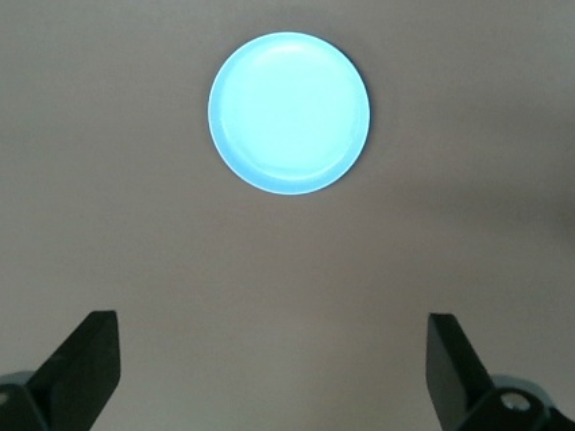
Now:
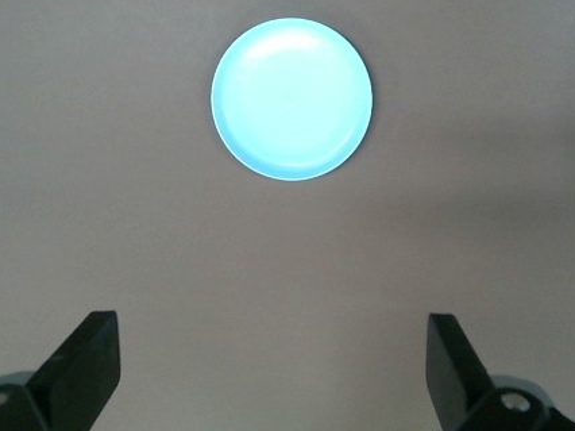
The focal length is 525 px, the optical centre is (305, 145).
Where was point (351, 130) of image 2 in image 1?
[346, 147]
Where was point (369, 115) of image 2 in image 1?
[365, 134]
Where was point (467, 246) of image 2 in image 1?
[450, 275]
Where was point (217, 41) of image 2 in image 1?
[221, 46]
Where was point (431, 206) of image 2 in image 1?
[418, 232]
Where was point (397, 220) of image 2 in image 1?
[383, 243]
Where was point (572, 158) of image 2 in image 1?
[565, 201]
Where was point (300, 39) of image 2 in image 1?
[303, 54]
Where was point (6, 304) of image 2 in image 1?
out of view
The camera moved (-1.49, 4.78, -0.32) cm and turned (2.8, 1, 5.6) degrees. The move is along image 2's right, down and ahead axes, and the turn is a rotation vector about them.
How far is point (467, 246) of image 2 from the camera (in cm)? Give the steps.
Match in image 1: (450, 275)
Lens distortion: small
With the camera's turn undone = (450, 275) rotated by (-2.8, -1, -5.6) degrees = (455, 287)
Shift in y = 287 - 246 = 41 px
Pixels from centre = 287 - 145 = 142 px
Depth = (focal length × move down - pixels from centre × move ahead) / shift = (525 × 4.78 - 142 × (-0.32)) / 41 = (2509.5 - (-45.44)) / 41 = 2554.94 / 41 = 62.3 cm
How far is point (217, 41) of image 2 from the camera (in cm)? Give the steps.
Match in image 1: (221, 46)
Lens distortion: small
With the camera's turn undone = (221, 46) rotated by (-2.8, -1, -5.6) degrees = (204, 81)
Shift in y = 81 - 41 = 40 px
Pixels from centre = 81 - 145 = -64 px
Depth = (focal length × move down - pixels from centre × move ahead) / shift = (525 × 4.78 - (-64) × (-0.32)) / 40 = (2509.5 - 20.48) / 40 = 2489.02 / 40 = 62.2 cm
